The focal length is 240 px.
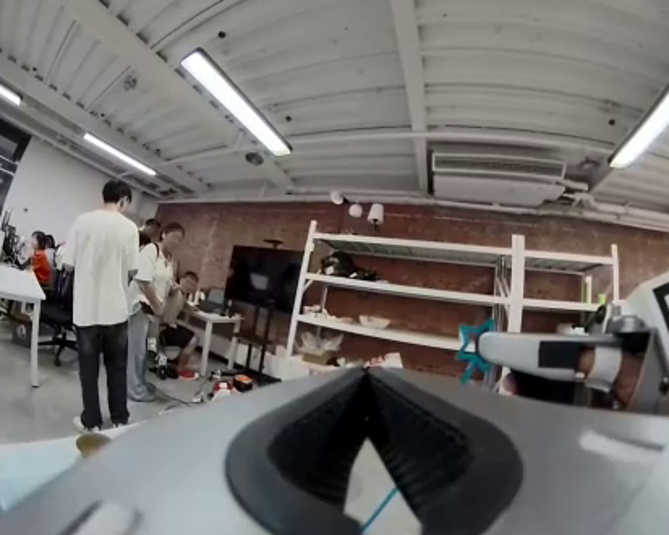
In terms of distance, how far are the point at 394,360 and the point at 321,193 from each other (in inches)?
90.43

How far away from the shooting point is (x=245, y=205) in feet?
12.478

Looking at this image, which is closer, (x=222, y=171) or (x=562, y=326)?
(x=562, y=326)

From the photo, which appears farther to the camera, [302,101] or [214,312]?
[214,312]

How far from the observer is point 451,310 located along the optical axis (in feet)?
8.046

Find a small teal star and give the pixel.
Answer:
(472, 342)

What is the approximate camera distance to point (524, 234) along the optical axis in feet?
7.452

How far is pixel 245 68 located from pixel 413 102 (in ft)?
4.556

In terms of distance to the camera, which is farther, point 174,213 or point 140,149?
point 174,213

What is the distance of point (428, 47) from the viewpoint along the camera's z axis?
1152 millimetres

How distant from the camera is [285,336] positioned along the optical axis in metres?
3.070

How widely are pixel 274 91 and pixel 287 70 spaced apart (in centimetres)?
29.1

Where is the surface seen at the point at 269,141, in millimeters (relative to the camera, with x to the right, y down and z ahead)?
(-592, -1107, 1998)

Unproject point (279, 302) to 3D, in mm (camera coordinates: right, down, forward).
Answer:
(-618, 392, 2721)

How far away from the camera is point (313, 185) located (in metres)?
3.572

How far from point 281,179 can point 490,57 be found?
2885 millimetres

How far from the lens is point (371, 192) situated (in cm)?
285.7

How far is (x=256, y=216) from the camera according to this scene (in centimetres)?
365.8
